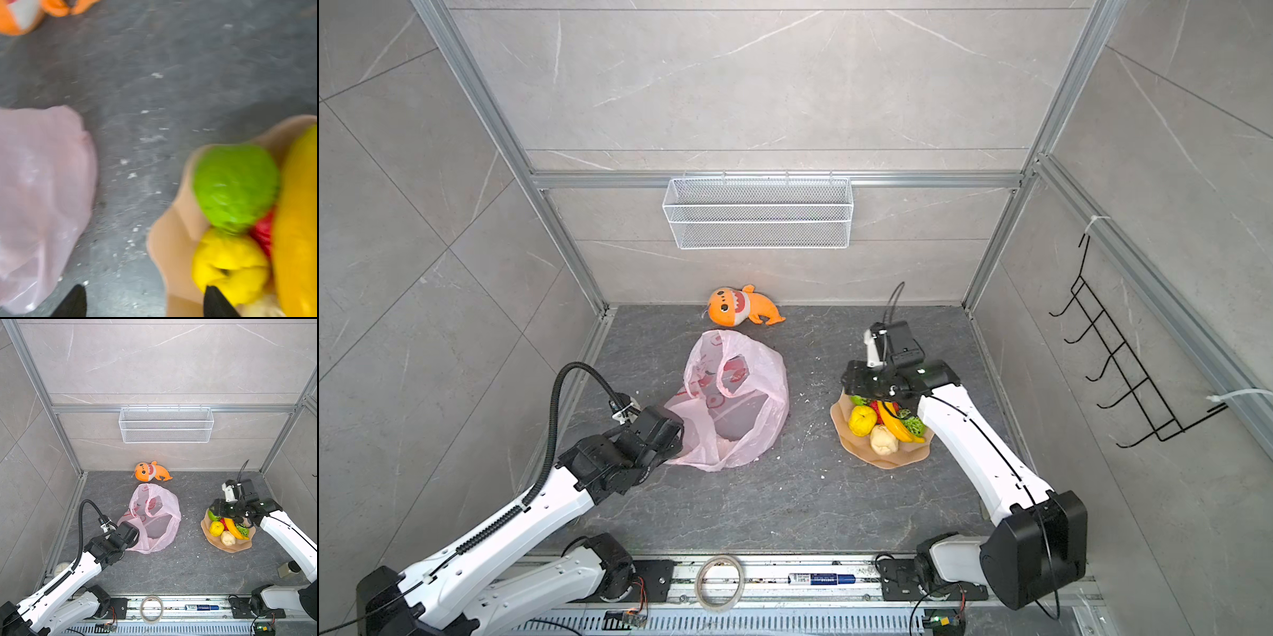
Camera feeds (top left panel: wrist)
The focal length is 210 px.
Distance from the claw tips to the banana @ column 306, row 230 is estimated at 0.12 metres.
